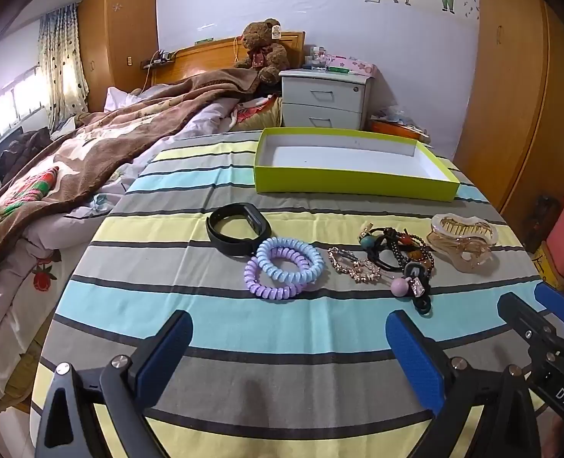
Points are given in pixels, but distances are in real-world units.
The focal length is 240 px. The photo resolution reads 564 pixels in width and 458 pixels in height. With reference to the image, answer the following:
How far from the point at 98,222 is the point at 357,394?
561 millimetres

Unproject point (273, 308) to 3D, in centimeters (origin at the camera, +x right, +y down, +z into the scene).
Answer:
(-0.6, 5.9, 16.7)

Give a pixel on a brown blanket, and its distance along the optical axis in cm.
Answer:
(100, 150), 56.7 cm

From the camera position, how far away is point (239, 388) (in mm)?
121

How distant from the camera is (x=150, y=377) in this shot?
6.3cm

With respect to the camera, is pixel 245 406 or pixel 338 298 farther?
pixel 338 298

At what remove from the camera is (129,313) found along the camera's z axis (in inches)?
6.21

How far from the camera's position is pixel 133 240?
22.2cm

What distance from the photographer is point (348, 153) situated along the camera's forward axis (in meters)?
0.364

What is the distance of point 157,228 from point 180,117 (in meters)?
0.735

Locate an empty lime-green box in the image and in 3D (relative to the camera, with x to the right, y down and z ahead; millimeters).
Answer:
(352,181), at (81, -56, 260)

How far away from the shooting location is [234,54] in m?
1.317

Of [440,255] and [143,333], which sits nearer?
[143,333]

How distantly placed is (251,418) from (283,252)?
134mm

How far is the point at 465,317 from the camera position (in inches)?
5.81

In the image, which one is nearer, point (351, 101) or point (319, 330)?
point (319, 330)

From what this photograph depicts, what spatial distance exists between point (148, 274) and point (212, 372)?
0.111m

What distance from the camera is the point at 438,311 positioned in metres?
0.156

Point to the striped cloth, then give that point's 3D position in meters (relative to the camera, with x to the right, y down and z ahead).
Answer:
(253, 345), at (-0.020, 0.078, 0.145)

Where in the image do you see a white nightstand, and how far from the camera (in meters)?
[325,100], 0.952 meters

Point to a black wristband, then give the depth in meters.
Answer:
(238, 226), 0.234 meters

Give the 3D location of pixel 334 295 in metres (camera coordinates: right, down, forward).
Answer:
(0.041, 0.052, 0.174)

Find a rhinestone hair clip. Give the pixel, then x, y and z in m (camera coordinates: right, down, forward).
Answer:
(354, 266), at (0.063, 0.032, 0.196)
